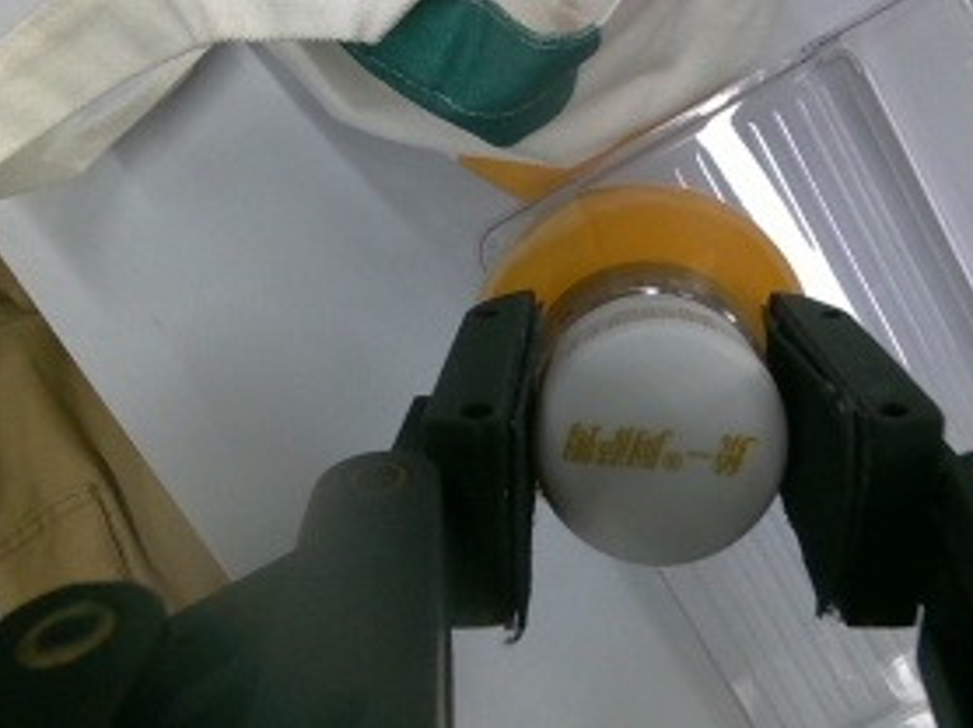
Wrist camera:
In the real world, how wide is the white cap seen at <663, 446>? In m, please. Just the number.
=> 0.029
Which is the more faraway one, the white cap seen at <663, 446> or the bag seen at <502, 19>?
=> bag
